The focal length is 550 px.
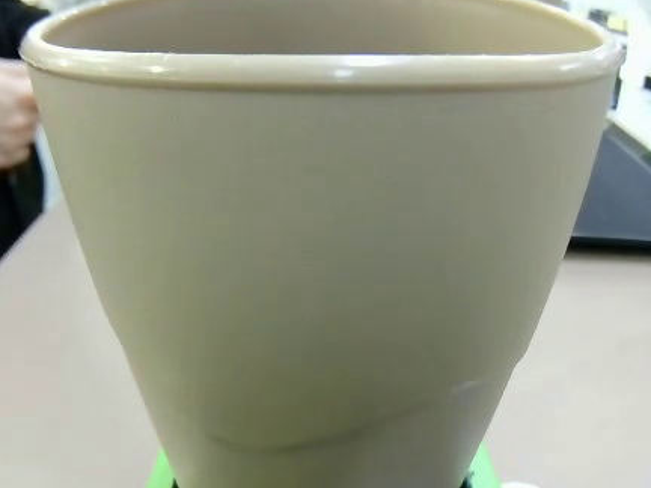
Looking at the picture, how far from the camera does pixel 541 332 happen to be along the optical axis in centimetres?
27.1

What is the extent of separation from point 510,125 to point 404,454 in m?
0.051

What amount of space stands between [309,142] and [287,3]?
7.2cm

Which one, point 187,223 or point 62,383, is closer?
point 187,223

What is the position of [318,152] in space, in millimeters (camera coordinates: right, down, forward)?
(-1, -8, 47)

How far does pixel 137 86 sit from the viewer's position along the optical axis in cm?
4.5

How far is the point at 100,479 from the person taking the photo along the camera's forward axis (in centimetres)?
18.1

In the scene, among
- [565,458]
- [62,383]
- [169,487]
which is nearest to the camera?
[169,487]

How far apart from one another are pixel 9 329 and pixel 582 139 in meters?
0.282

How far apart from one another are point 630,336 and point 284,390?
27.1 centimetres

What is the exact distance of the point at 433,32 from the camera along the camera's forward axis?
0.103 meters

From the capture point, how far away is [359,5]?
10.6 cm

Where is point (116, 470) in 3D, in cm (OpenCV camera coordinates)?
(-7.9, 8.6, 18.6)

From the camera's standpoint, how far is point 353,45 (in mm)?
110

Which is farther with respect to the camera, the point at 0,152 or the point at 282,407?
the point at 0,152

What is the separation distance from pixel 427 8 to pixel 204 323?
78mm

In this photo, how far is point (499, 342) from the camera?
0.070 metres

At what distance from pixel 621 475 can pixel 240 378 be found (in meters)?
0.200

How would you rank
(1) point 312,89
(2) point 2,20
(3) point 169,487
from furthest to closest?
(2) point 2,20 → (3) point 169,487 → (1) point 312,89

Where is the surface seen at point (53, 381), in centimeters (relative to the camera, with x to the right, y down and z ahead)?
(-12.4, 6.3, 22.4)

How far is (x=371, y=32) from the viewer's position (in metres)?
0.108

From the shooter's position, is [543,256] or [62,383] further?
[62,383]

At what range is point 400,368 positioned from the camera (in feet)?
0.210
